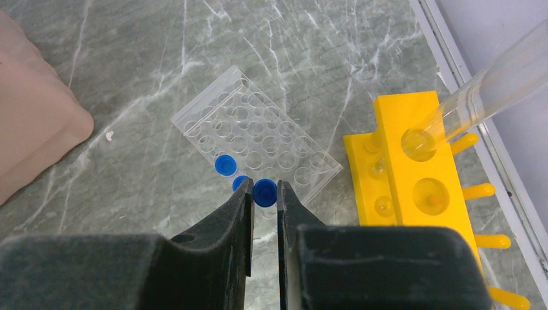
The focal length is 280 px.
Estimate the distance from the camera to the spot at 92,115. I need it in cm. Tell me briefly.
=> 27.9 centimeters.
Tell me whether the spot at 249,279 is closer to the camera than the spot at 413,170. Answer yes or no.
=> No
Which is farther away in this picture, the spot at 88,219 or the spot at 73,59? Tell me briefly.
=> The more distant is the spot at 73,59.
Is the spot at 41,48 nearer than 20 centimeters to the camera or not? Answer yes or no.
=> No
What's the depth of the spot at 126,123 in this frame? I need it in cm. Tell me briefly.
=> It's 27.6 centimeters away.
